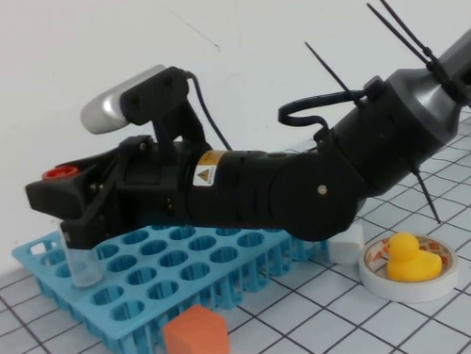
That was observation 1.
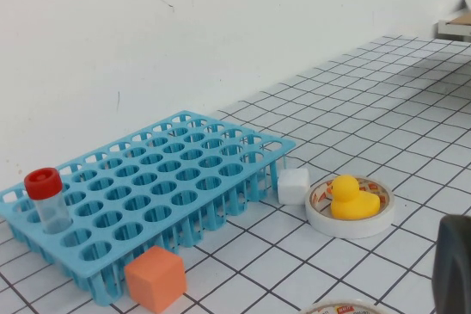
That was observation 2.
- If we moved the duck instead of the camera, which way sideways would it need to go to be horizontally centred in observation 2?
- left
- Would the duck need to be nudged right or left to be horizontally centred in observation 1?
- left
